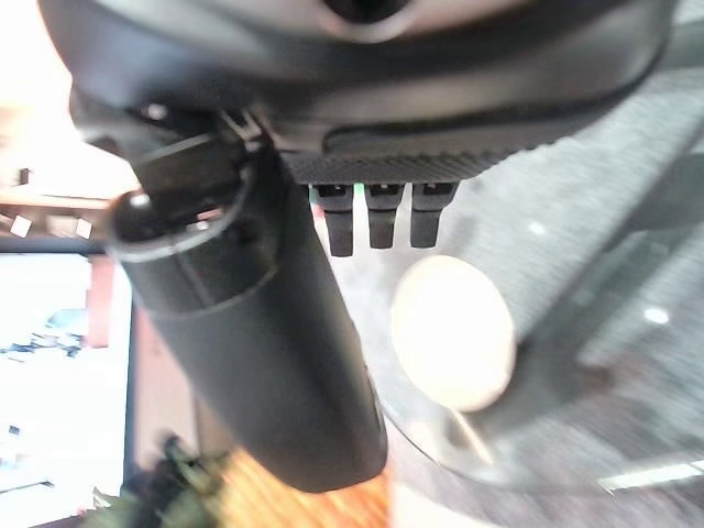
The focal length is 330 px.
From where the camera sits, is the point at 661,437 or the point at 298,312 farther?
the point at 661,437

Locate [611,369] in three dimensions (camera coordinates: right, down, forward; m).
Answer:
(0.222, 0.080, 0.279)

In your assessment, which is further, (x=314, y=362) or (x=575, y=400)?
(x=575, y=400)

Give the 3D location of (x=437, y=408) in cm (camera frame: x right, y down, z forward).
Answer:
(12.1, 18.2, 44.9)

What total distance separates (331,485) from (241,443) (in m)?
0.034

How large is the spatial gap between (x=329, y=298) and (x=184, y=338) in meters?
0.029

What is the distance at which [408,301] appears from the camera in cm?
46.2

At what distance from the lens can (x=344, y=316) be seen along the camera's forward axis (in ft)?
0.265

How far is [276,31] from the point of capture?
0.136 feet

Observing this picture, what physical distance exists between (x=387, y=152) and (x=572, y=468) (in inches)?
14.91

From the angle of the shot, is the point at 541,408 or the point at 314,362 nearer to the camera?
the point at 314,362

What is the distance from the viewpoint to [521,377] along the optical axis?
348 mm

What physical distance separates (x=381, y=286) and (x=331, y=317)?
1.540ft

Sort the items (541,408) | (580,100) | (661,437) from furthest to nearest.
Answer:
(541,408) > (661,437) > (580,100)

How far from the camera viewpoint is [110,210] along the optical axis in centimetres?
6.1

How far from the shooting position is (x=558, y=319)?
315 millimetres

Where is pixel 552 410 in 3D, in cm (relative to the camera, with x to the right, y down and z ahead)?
(19.9, 13.3, 32.2)

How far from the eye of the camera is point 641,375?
0.851ft

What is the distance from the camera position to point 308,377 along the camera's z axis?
74mm

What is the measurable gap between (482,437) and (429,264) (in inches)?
8.41

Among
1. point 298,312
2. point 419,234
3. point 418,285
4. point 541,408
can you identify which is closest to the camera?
point 298,312

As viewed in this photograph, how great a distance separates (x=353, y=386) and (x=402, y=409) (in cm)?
46.6

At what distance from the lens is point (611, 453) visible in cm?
28.1
